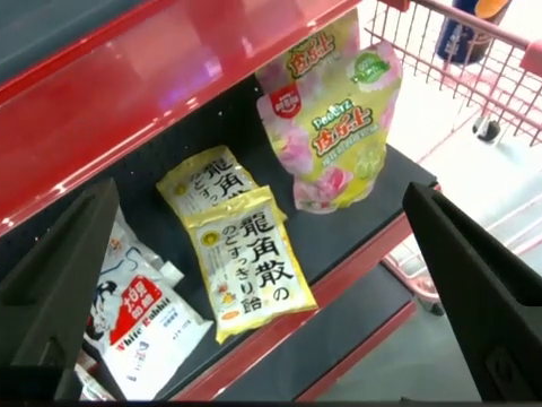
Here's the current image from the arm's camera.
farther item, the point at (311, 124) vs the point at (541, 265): The point at (541, 265).
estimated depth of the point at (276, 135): 0.434 meters.
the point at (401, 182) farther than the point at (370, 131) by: 0.086 meters.
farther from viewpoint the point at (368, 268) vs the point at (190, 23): The point at (368, 268).
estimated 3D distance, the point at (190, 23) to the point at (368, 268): 0.472 meters.
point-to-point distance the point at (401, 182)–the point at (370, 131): 0.124 meters.
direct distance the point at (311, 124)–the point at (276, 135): 0.043 meters.
